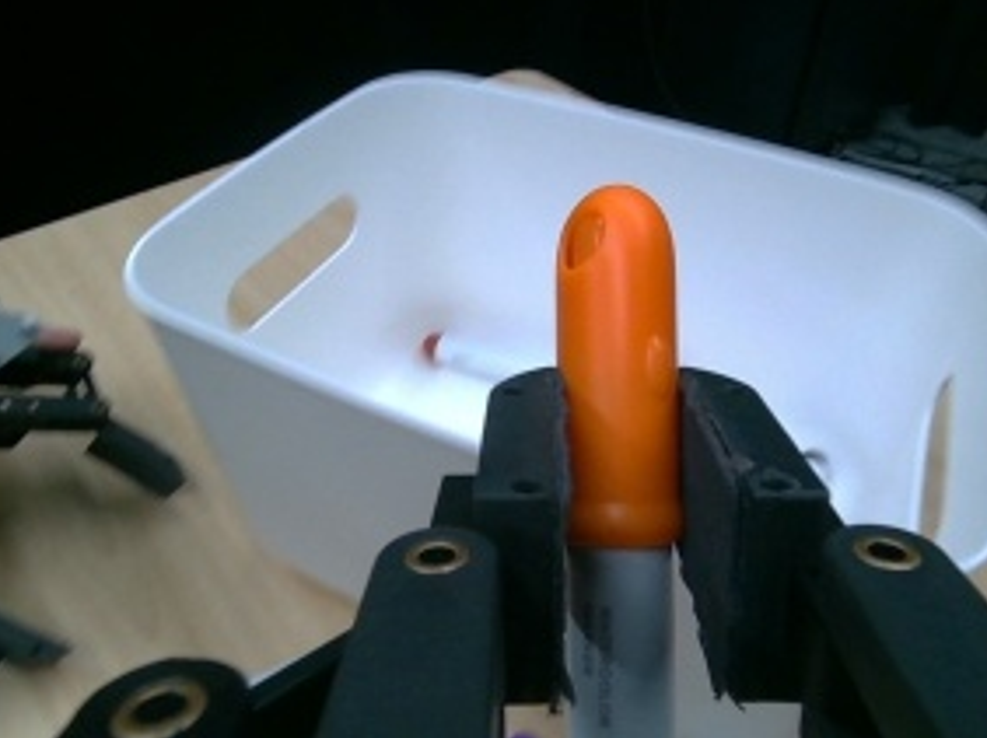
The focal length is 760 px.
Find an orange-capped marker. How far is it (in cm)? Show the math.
Location: (614, 257)
Endpoints: (613, 186), (622, 547)
Apparent size = sqrt((622 - 613)^2 + (547 - 186)^2) = 361 px
Physical size ≈ 5.1 cm
Distance from the camera = focal length * physical size / apparent size = 760 * 5.1 / 361 = 10.7 cm
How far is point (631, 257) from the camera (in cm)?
10.3
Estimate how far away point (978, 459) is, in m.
0.209
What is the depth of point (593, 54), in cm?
164.1
